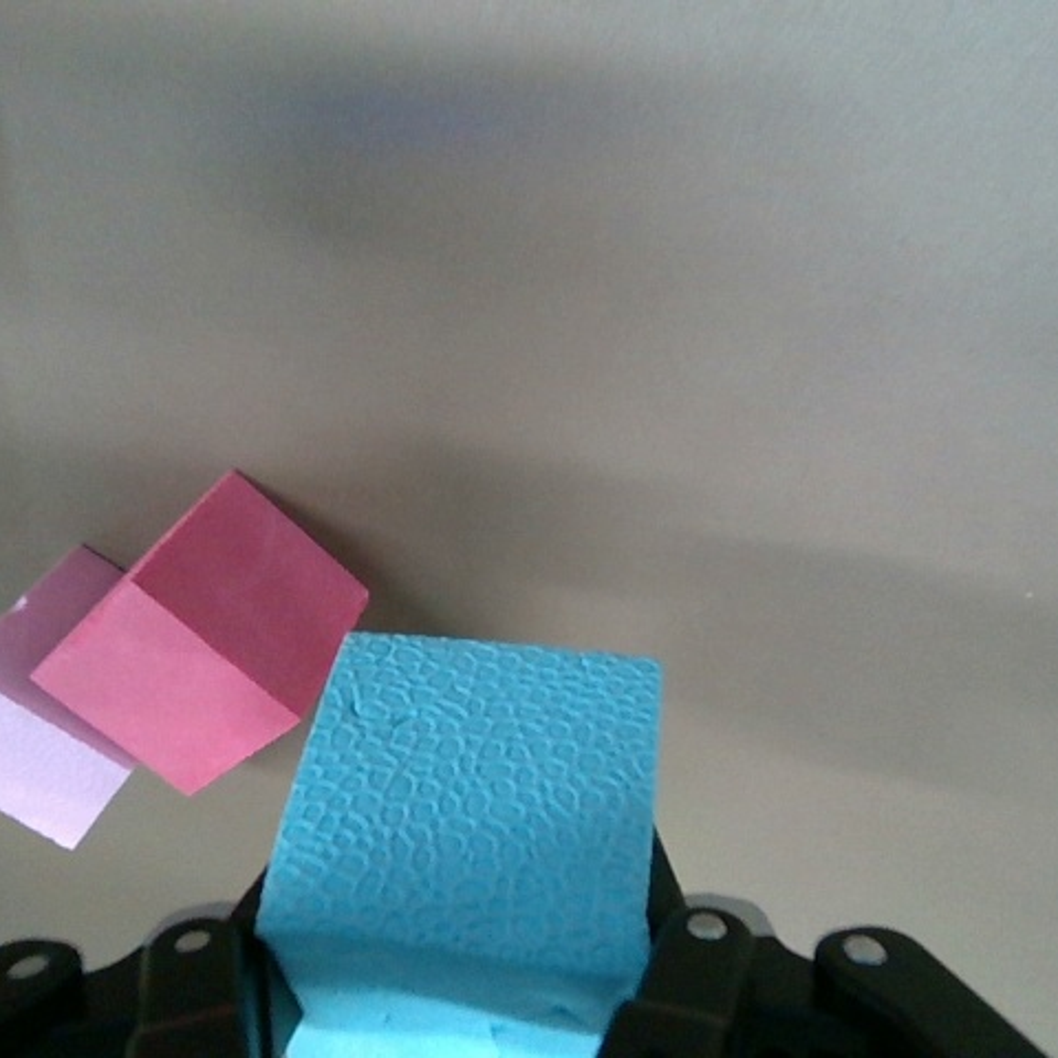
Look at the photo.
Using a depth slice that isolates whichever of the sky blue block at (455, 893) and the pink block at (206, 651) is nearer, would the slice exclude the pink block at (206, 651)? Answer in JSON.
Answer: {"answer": "yes"}
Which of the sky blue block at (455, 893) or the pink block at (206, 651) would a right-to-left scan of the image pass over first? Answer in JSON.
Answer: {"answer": "the sky blue block"}
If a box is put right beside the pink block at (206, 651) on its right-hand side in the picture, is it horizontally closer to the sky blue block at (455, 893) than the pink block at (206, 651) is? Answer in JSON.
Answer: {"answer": "yes"}
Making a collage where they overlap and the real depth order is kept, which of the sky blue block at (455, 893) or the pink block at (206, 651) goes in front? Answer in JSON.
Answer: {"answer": "the sky blue block"}
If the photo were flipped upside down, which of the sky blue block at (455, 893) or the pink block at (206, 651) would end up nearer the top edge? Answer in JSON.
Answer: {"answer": "the sky blue block"}
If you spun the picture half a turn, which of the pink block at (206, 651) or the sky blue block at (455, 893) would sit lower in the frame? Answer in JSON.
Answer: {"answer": "the pink block"}
